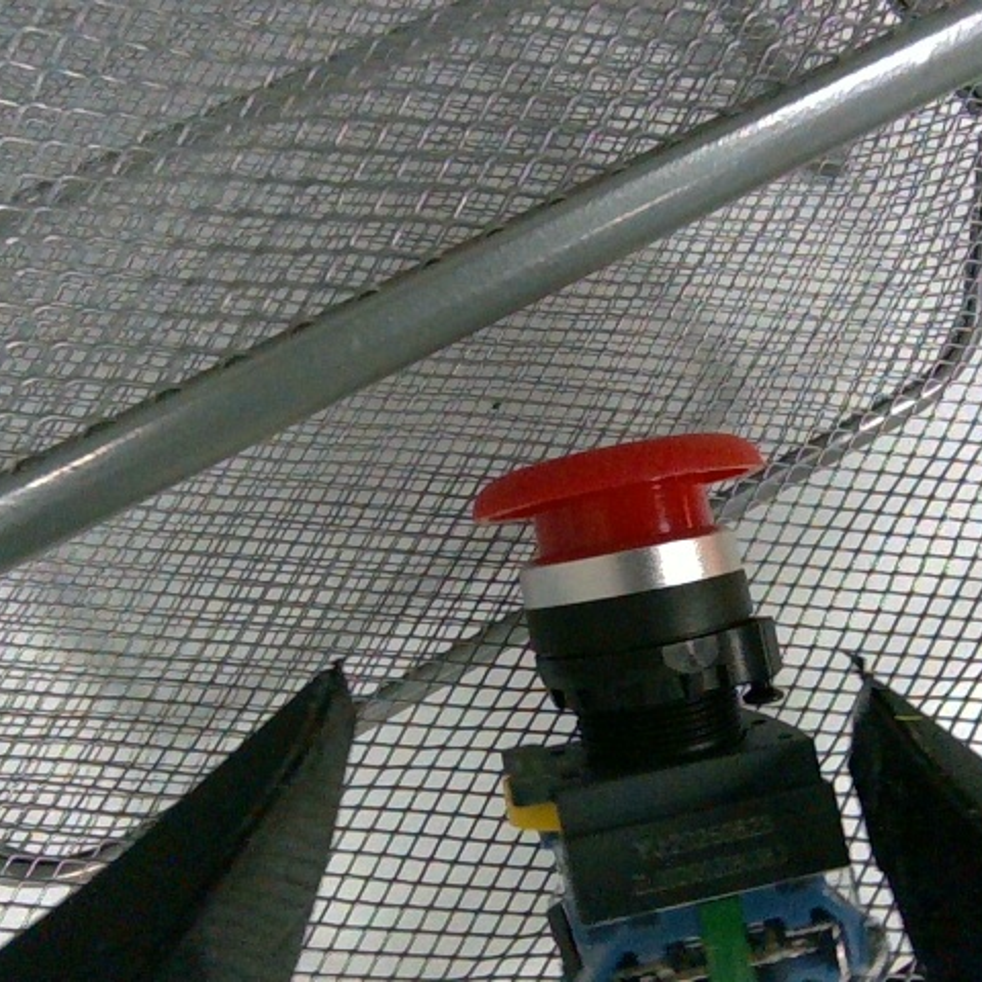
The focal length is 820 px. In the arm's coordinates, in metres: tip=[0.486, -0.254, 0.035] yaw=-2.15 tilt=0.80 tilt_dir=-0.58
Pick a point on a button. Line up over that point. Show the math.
Button: at (631, 494)
Going straight down, the gripper lands at: (588, 674)
Gap right in the picture ≈ 0.005 m
Gap up in the picture ≈ 0.021 m
Picture right, in the arm's axes = (cos(yaw), sin(yaw)) = (cos(-2.15), sin(-2.15)) = (-0.547, -0.837)
Picture up, in the arm's axes = (-sin(yaw), cos(yaw)) = (0.837, -0.547)
Move = gap right · picture right + gap up · picture up = 0.005 · (-0.547, -0.837) + 0.021 · (0.837, -0.547) = (0.015, -0.016) m
Goal = tip + move = (0.486, -0.254) + (0.015, -0.016) = (0.501, -0.270) m
Length of the move = √(0.015² + (-0.016)²) = 0.022 m
Already lined up (within 0.02 m)? 0.022 ≥ 0.02, so no
